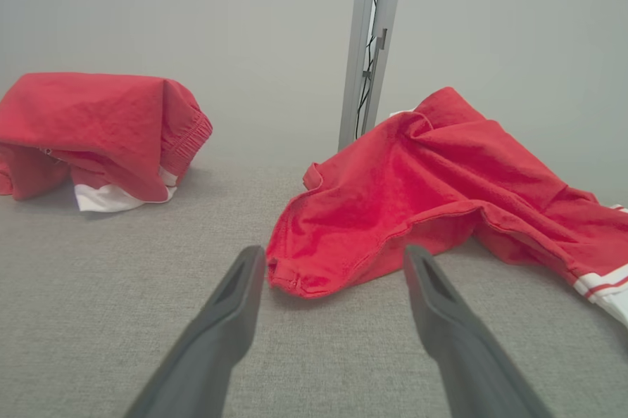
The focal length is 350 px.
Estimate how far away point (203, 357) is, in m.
0.066
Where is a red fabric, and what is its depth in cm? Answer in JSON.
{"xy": [97, 128], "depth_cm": 25.3}
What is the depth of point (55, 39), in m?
0.564
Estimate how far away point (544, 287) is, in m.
0.259
